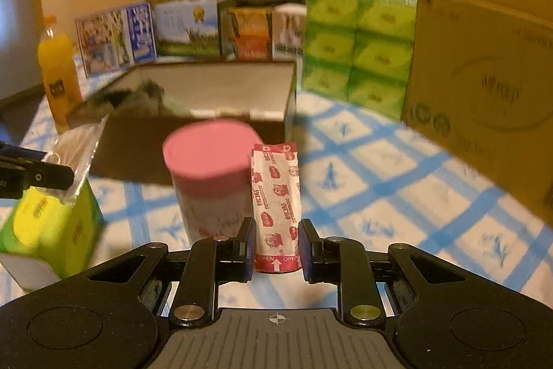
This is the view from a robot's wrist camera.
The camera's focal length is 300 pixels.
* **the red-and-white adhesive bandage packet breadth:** 25 millimeters.
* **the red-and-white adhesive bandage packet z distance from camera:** 159 millimeters.
